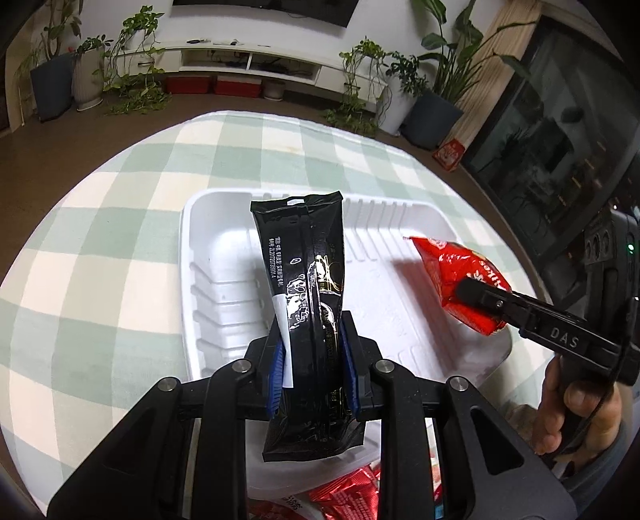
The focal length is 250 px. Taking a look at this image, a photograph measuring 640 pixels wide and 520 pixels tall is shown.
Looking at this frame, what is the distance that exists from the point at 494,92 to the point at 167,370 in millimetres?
2869

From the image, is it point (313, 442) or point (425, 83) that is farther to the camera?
point (425, 83)

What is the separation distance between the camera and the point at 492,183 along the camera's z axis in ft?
6.993

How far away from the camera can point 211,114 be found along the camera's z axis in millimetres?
307

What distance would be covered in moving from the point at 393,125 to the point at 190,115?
165.9 cm

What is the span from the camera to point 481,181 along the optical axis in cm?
220.5

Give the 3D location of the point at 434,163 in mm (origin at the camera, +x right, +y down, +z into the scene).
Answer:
(1121, -875, 1975)

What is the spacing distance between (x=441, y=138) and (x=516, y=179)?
100.5 centimetres

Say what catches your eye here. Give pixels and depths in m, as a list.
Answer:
- white ribbed foam tray (224,275): 0.172 m

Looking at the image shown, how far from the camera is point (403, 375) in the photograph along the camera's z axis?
70mm

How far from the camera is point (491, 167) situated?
2109 mm

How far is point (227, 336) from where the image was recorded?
146mm

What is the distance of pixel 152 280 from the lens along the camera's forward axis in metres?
0.151

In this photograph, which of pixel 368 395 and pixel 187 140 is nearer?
pixel 368 395

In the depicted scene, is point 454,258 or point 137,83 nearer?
point 454,258

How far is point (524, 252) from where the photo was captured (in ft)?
5.892

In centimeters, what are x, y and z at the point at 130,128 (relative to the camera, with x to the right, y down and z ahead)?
(-112.8, -79.9, 105.7)

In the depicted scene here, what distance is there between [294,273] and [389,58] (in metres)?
2.229
